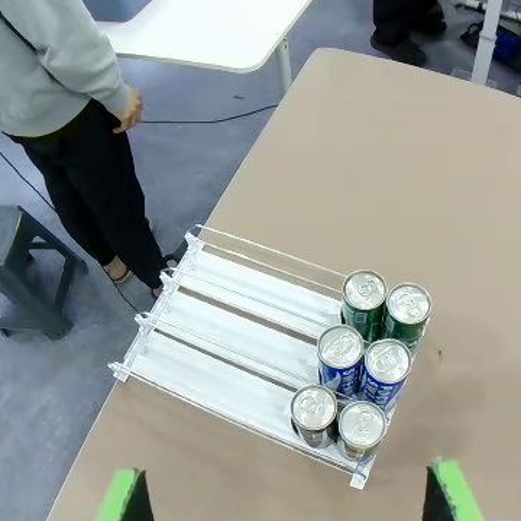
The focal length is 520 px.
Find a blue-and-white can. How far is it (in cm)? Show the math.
Position in the image: (339, 343)
Edge pixels: (319, 361), (362, 361)
Apparent size = 362 - 319 = 43 px
Physical size ≈ 4.7 cm
Distance from the camera = focal length · physical size / apparent size = 520 · 4.7 / 43 = 56.8 cm
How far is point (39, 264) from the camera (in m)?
1.875
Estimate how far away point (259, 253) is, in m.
0.791
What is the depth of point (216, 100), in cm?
222.0
